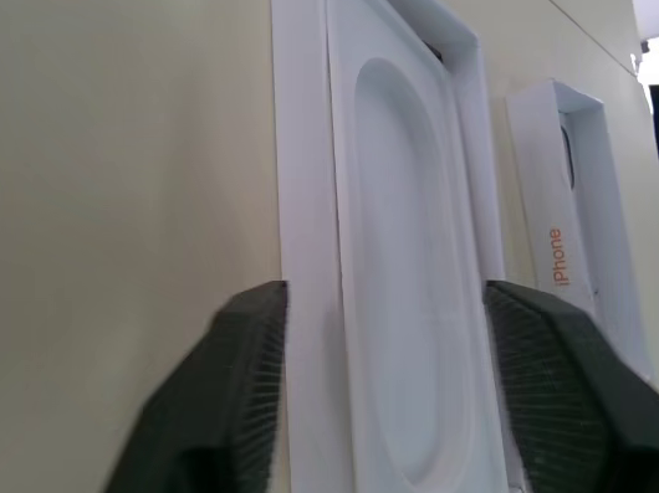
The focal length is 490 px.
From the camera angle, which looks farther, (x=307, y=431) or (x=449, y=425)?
(x=449, y=425)

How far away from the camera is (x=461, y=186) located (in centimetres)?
19.7

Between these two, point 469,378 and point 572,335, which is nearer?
point 572,335

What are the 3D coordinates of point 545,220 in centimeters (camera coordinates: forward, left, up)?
(27.2, -12.1, 1.5)

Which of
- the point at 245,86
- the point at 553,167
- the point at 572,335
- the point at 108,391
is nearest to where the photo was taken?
the point at 572,335

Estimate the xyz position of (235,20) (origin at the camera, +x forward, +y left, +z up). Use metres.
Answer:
(0.137, 0.026, 0.063)

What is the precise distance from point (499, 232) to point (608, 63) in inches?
15.33

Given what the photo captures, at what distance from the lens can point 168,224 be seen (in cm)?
11.3

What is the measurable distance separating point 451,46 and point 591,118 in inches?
6.32

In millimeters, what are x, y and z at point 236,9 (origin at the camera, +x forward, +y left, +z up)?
(138, 26, 67)

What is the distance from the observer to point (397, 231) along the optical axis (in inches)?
7.27

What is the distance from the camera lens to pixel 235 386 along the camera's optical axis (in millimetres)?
64

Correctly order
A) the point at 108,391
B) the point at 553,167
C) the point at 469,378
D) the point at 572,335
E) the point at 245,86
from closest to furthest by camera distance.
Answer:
the point at 572,335, the point at 108,391, the point at 245,86, the point at 469,378, the point at 553,167

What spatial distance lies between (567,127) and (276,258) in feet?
0.88

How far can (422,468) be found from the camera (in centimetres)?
15.8

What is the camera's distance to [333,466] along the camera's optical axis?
0.11 meters

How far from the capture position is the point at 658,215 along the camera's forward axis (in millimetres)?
547

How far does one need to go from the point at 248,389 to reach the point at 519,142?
25.8cm

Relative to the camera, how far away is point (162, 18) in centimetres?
12.0

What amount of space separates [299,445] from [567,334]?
0.07m

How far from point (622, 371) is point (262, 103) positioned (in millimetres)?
112

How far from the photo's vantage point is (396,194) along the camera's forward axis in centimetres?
18.3

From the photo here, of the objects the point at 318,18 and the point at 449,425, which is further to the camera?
the point at 449,425
